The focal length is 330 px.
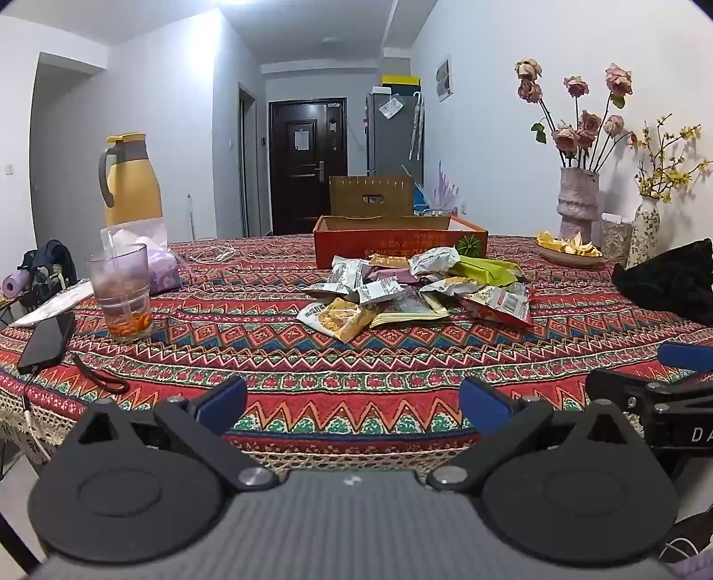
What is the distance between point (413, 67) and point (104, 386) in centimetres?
404.4

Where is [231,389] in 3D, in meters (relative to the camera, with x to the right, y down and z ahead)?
(-0.045, 0.034, 0.114)

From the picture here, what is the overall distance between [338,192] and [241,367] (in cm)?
129.8

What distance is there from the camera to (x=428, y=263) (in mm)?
465

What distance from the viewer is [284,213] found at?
498.7 cm

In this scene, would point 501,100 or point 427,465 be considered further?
point 501,100

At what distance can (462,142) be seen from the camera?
2035 millimetres

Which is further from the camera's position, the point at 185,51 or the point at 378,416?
the point at 185,51

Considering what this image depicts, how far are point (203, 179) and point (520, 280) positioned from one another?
9.532 ft

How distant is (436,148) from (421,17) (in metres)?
1.42

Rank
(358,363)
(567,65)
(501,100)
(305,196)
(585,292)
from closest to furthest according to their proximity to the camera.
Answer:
(358,363), (585,292), (567,65), (501,100), (305,196)

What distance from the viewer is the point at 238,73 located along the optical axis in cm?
299.3

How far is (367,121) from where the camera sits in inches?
120.53

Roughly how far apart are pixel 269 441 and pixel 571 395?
250mm

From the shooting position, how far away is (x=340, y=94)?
4.37 m

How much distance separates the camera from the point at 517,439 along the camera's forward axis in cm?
6.8

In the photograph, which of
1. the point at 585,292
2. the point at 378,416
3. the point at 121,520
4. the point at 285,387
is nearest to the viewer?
the point at 121,520

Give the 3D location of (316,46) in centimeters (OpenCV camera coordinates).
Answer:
(-50.1, -327.1, 342.6)

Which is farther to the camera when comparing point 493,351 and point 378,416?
point 493,351

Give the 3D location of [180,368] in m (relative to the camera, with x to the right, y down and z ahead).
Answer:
(-0.172, 0.070, 0.292)

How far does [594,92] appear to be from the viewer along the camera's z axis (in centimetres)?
69.6

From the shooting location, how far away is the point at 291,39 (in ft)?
10.43

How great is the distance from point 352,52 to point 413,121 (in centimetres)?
184.8
